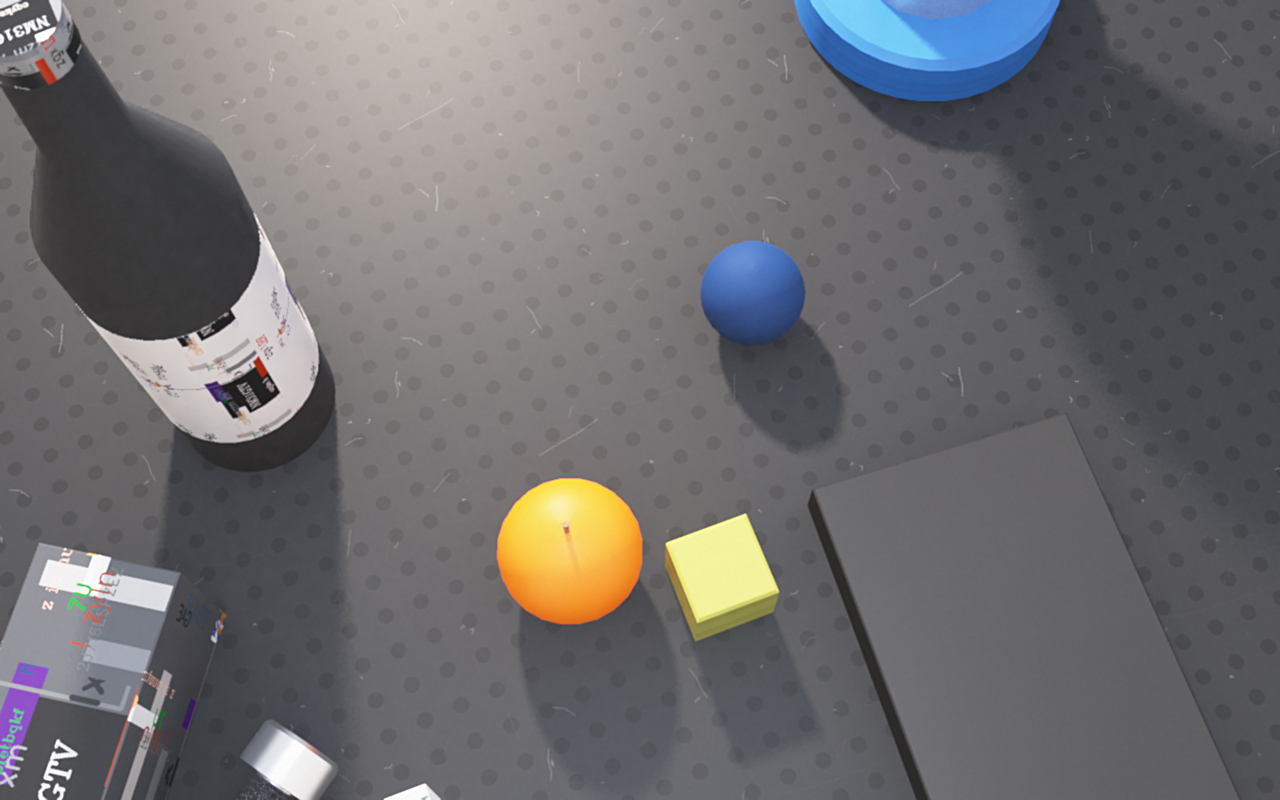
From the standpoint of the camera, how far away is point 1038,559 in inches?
26.22

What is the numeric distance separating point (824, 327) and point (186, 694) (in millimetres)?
341

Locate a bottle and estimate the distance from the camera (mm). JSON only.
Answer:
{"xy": [162, 253], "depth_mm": 530}

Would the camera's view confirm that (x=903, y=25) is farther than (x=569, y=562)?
Yes

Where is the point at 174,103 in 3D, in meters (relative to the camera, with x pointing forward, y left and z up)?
(0.789, 0.244, 0.156)

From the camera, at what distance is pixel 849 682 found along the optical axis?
2.202ft

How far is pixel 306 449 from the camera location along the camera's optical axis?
714 mm

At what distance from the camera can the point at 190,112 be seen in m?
0.786

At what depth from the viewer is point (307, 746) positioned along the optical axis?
627 mm

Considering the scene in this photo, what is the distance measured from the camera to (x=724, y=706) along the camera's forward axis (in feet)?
2.190

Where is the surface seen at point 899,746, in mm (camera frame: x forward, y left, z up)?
(654, -113, -151)

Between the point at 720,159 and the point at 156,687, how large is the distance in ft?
1.231

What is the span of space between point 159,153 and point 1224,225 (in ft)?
1.702

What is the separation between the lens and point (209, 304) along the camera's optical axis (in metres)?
0.563

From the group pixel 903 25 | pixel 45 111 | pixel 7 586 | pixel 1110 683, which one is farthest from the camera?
pixel 903 25

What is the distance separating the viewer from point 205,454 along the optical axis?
0.701 m

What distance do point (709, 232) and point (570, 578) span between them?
0.212m
